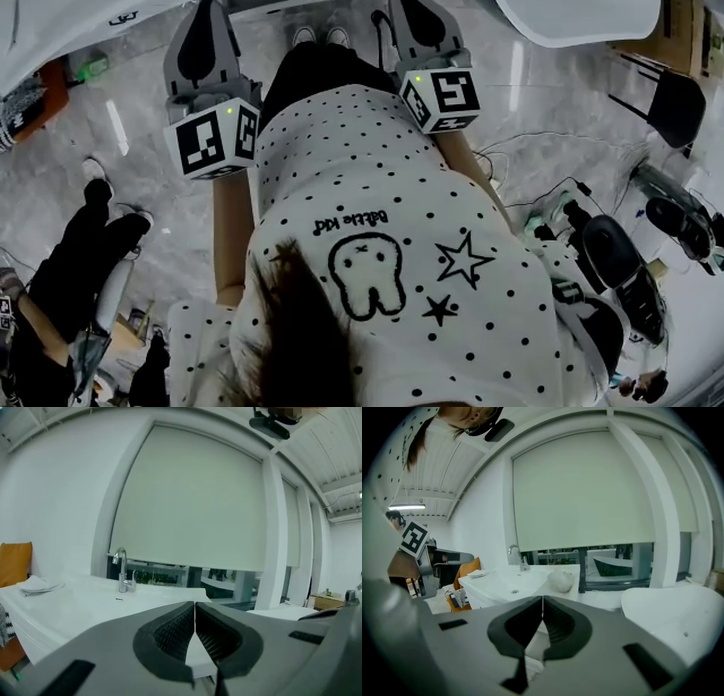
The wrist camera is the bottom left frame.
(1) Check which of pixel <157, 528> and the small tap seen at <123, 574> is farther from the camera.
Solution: Comparing the small tap seen at <123, 574> and pixel <157, 528>, the more distant object is pixel <157, 528>.
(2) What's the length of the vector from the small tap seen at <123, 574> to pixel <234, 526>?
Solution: distance from the small tap seen at <123, 574> to pixel <234, 526> is roughly 98.8 centimetres
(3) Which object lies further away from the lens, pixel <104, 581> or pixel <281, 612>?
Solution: Of pixel <104, 581> and pixel <281, 612>, the one sitting further away is pixel <281, 612>.
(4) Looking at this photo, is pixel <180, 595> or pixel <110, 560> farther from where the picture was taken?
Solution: Of pixel <180, 595> and pixel <110, 560>, the one farther from the camera is pixel <110, 560>.
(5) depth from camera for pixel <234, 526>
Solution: Relative to the camera, pixel <234, 526> sits at a depth of 92.6 centimetres.
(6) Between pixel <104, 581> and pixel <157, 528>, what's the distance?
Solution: Straight-line distance, pixel <104, 581> to pixel <157, 528>: 52.3 centimetres.
